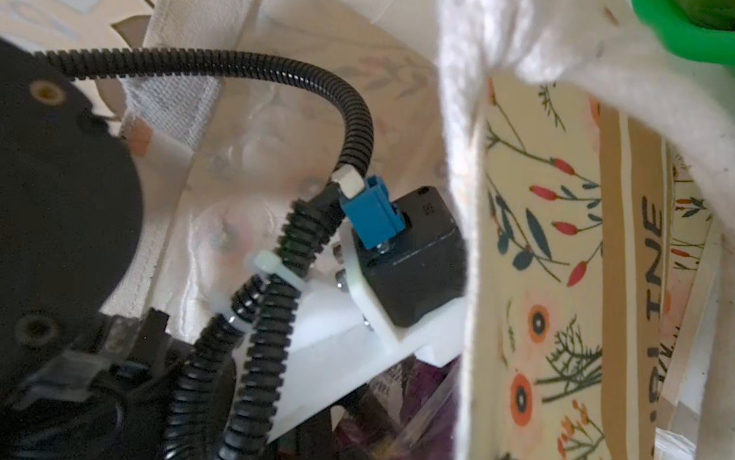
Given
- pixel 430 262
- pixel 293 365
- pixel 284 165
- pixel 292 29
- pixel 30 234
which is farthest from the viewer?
pixel 284 165

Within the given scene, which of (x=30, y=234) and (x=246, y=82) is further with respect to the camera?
(x=246, y=82)

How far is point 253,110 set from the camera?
242mm

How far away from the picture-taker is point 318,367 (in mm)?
147

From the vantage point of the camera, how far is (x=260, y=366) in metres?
0.129

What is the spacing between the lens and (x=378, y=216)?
131mm

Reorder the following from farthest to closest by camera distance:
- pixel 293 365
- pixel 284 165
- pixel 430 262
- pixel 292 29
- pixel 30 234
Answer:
pixel 284 165 → pixel 292 29 → pixel 293 365 → pixel 430 262 → pixel 30 234

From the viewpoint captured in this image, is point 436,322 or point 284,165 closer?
point 436,322

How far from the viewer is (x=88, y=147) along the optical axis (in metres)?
0.091

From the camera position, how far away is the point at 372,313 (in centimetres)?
13.2

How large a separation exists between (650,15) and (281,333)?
24.9 centimetres

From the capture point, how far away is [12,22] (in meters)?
0.559

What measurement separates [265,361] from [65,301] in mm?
52

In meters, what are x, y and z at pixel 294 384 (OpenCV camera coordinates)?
(-0.021, 0.046, 0.149)

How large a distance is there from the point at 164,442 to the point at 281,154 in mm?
145

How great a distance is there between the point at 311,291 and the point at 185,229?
13.5 cm

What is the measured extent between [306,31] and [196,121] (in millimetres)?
68

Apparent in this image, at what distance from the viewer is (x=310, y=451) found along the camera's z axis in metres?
0.149

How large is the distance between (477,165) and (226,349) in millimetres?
107

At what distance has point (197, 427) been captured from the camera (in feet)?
0.469

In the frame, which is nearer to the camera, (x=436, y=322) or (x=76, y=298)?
(x=76, y=298)

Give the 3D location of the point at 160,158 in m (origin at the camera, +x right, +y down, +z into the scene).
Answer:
(-0.094, -0.032, 0.244)

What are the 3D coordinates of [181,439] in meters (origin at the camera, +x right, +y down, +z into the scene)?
(-0.050, 0.055, 0.142)
